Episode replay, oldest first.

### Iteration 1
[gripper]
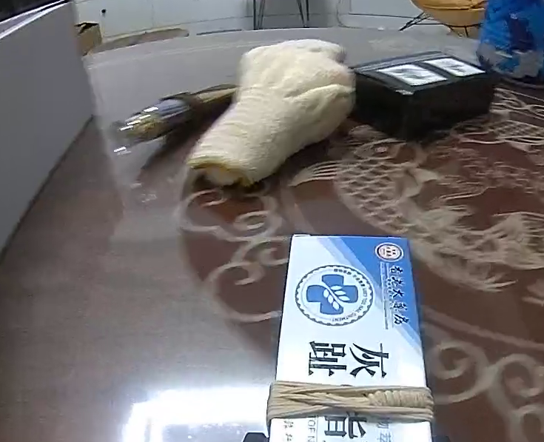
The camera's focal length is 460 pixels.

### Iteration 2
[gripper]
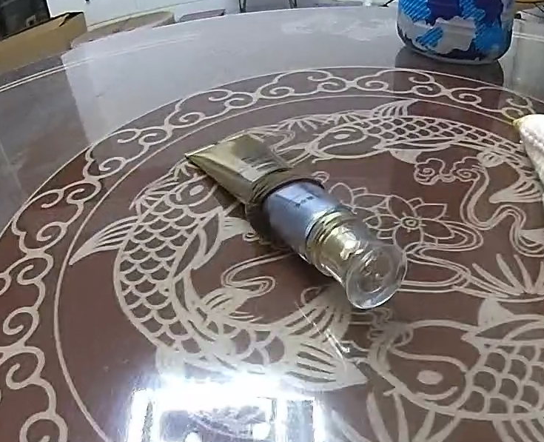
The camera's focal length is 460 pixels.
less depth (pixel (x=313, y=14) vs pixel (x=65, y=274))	pixel (x=65, y=274)
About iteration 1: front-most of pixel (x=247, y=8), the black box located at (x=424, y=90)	black box located at (x=424, y=90)
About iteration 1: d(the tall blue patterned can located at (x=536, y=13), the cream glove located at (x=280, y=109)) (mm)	267
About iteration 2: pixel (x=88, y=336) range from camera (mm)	151
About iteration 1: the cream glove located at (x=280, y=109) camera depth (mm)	240
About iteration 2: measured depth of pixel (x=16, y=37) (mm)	2371
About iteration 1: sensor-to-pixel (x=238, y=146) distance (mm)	229
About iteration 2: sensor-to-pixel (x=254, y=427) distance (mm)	117
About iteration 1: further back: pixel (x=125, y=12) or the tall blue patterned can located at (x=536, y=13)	pixel (x=125, y=12)
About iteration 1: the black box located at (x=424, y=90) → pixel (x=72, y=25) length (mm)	254
